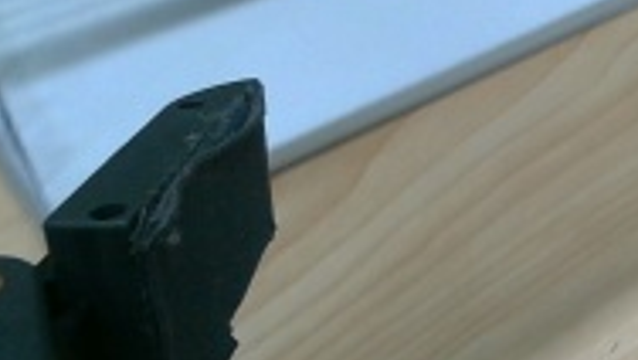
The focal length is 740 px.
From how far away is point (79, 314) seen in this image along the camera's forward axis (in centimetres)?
7.9

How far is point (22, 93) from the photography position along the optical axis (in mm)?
265

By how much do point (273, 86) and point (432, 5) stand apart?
2.73 inches

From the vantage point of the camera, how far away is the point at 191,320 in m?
0.085

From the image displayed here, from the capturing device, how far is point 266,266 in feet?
0.745

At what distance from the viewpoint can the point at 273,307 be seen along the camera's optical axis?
21.9 centimetres

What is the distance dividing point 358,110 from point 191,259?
6.71 inches

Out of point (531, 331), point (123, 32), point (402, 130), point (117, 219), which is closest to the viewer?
point (117, 219)

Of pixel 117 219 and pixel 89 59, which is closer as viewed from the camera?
pixel 117 219

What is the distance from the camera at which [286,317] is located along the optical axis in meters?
0.216

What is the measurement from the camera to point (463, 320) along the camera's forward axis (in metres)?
0.208

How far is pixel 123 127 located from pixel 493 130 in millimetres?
122

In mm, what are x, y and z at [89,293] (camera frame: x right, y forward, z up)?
(-22, 79, -11)

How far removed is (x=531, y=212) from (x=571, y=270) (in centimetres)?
2.4

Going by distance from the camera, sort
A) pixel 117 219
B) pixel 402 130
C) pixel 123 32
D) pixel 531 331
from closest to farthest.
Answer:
pixel 117 219 < pixel 531 331 < pixel 402 130 < pixel 123 32

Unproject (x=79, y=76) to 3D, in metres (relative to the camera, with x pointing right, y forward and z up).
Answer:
(-0.079, 0.269, 0.035)

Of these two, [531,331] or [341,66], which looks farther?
[341,66]

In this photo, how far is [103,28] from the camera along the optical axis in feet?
0.926

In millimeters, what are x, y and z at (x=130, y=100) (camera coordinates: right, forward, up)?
(-60, 261, 27)

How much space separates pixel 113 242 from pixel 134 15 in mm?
226

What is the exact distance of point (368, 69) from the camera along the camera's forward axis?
0.258m

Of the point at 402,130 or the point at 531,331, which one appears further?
the point at 402,130
